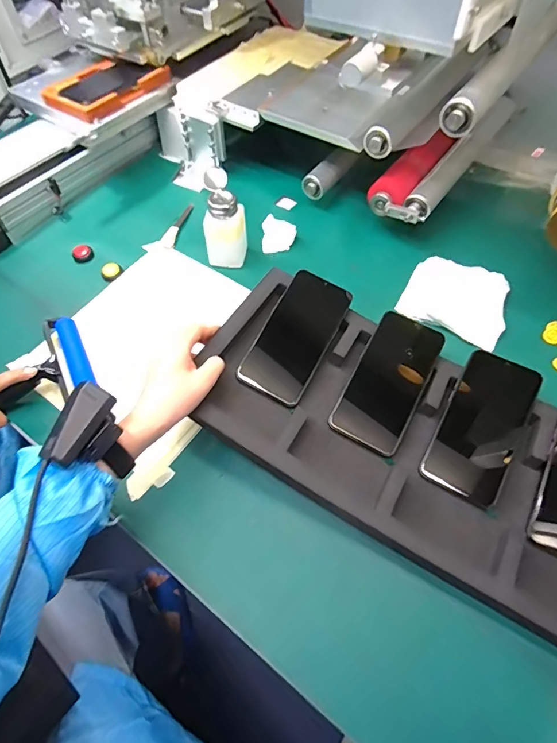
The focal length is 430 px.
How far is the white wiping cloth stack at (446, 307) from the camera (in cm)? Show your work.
Opposite edges: (406, 285), (505, 329)
Real span: about 14.8 cm
Span in the image = sqrt((505 - 406)^2 + (329 - 285)^2) = 108 px
Depth = focal length * real span / span in the image = 430 * 14.8 / 108 = 58.9 cm
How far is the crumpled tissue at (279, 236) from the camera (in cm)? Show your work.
Opposite edges: (271, 213), (271, 254)
Real span: about 6.3 cm
Span in the image = 254 - 213 = 41 px
Depth = focal length * real span / span in the image = 430 * 6.3 / 41 = 66.1 cm
